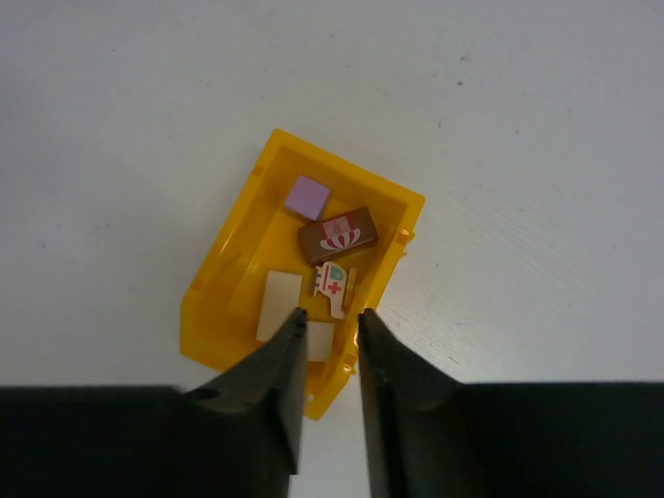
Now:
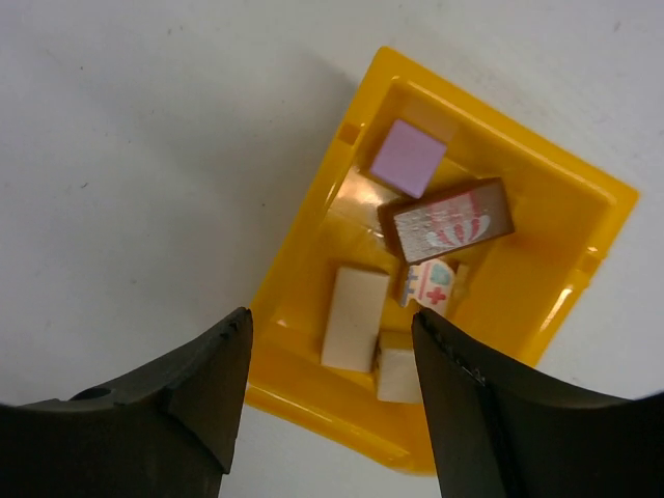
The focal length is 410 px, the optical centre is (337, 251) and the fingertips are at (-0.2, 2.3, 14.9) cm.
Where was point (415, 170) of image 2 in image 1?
[312, 203]
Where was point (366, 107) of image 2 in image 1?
[267, 158]
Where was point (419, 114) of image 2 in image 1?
[312, 171]
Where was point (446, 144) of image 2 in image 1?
[330, 188]
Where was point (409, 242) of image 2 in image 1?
[309, 248]
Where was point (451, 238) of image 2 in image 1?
[337, 243]
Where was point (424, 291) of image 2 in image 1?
[326, 284]
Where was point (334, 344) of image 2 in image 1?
[265, 325]
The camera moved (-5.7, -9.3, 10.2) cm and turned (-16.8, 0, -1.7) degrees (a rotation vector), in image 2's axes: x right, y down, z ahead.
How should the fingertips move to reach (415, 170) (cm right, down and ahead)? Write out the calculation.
Match in image 1: (312, 203)
Lens distortion: small
Corrected for the turn = (312, 203) rotated by (16.8, 0, 1.7) degrees = (313, 72)
Shift in x = 313 - 415 = -102 px
Pixels from centre = 313 - 337 = -24 px
Depth = (focal length · move right - pixels from centre · move ahead) / shift = (410 · (-5.7) - (-24) · 10.2) / (-102) = (-2337 - (-244.8)) / (-102) = -2092.2 / (-102) = 20.5 cm
Right of the camera = (x - centre x) · depth / focal length = (415 - 337) · 20.5 / 410 = 3.9 cm
Down from the camera = (y - centre y) · depth / focal length = (170 - 251) · 20.5 / 410 = -4.0 cm
Offset = (right, down, depth) - fingertips = (3.9, -4.0, 20.5) - (-0.2, 2.3, 14.9) = (4.1, -6.3, 5.6) cm
Between the fingers? no
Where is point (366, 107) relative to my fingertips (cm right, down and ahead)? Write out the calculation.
Match in image 1: (267, 158)
Lens distortion: small
Corrected for the turn = (267, 158) rotated by (16.8, 0, 1.7) degrees = (264, 16)
Shift in x = 264 - 366 = -102 px
Pixels from centre = 264 - 337 = -73 px
Depth = (focal length · move right - pixels from centre · move ahead) / shift = (410 · (-5.7) - (-73) · 10.2) / (-102) = (-2337 - (-744.6)) / (-102) = -1592.4 / (-102) = 15.6 cm
Right of the camera = (x - centre x) · depth / focal length = (366 - 337) · 15.6 / 410 = 1.1 cm
Down from the camera = (y - centre y) · depth / focal length = (107 - 251) · 15.6 / 410 = -5.5 cm
Offset = (right, down, depth) - fingertips = (1.1, -5.5, 15.6) - (-0.2, 2.3, 14.9) = (1.3, -7.8, 0.7) cm
Between the fingers? no
